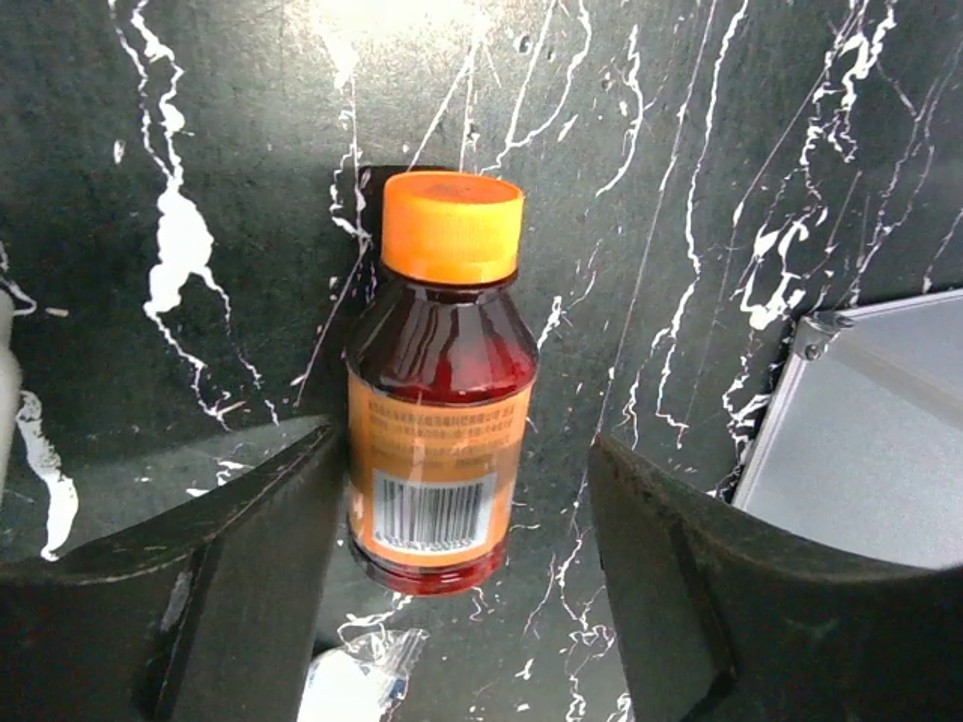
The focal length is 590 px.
> How far do the arm's fingertips sit from the amber medicine bottle?
Options: 2 centimetres | 6 centimetres | 1 centimetre | 4 centimetres
4 centimetres
